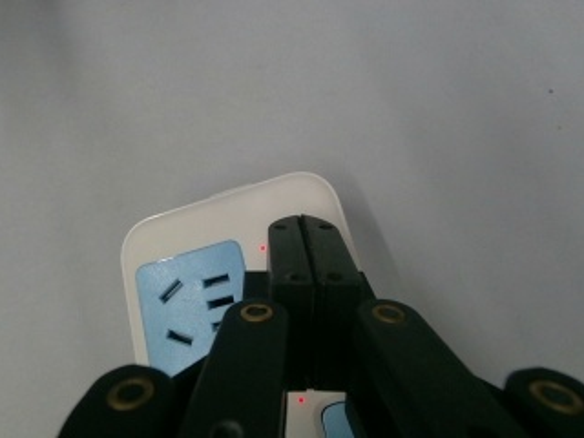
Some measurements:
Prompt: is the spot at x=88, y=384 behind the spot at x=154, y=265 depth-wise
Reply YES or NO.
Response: YES

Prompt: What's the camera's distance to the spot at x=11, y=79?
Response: 18.0 centimeters

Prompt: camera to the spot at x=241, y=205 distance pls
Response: 11.9 centimeters

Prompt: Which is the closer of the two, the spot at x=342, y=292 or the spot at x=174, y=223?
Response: the spot at x=342, y=292

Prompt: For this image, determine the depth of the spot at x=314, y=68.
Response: 15.8 centimeters

